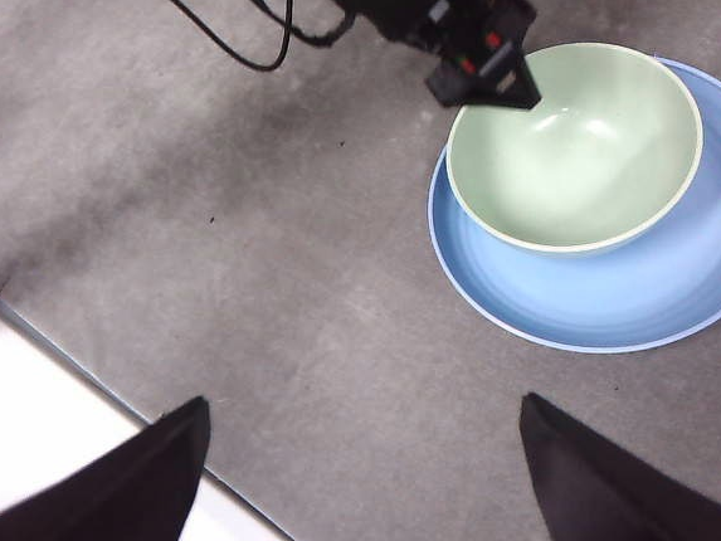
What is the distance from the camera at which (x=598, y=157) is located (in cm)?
37.8

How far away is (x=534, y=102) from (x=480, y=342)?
0.151 metres

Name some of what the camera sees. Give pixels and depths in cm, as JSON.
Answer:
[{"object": "green bowl", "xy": [576, 141], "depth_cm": 38.9}, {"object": "blue plate", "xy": [607, 293], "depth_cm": 34.3}]

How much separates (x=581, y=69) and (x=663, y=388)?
7.90 inches

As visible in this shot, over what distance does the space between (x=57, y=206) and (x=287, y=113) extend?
23.3 cm

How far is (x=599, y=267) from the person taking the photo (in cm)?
35.1

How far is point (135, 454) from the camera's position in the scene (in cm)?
9.4

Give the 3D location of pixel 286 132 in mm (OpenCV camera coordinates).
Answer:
(-61, -114, 470)

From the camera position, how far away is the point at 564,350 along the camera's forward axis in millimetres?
341

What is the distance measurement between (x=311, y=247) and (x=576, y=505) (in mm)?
340

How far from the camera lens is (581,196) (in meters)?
0.373

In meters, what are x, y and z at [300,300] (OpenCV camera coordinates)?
(-0.044, 0.021, 0.409)

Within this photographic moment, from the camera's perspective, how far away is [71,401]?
1.444 feet

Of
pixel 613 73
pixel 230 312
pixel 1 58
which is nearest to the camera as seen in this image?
pixel 613 73

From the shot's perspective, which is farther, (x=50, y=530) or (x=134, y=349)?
(x=134, y=349)

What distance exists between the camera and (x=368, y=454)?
0.354m

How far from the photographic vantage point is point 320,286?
1.340 ft

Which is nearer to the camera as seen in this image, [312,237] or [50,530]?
[50,530]
